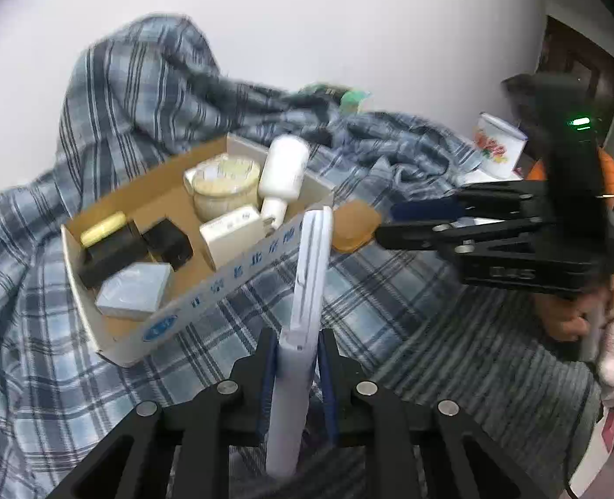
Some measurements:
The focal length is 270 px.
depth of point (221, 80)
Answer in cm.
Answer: About 28 cm
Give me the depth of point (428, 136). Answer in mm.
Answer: About 395 mm
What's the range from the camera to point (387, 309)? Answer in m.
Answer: About 0.21 m
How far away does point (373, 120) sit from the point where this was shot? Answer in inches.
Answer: About 17 in
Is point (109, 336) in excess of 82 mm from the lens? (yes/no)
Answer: Yes
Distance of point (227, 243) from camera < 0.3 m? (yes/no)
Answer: Yes
